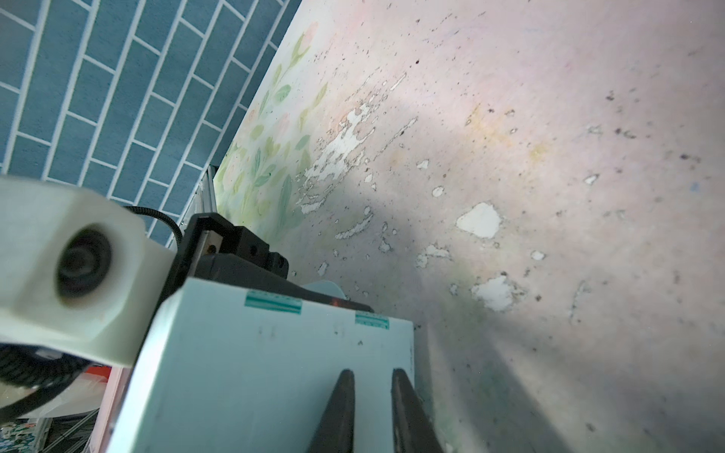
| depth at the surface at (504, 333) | 114 mm |
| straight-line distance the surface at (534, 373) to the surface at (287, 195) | 257 mm |
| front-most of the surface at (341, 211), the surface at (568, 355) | the surface at (568, 355) |
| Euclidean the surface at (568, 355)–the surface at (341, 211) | 164 mm |
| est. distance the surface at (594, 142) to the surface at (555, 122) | 20 mm |
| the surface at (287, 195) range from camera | 284 mm |
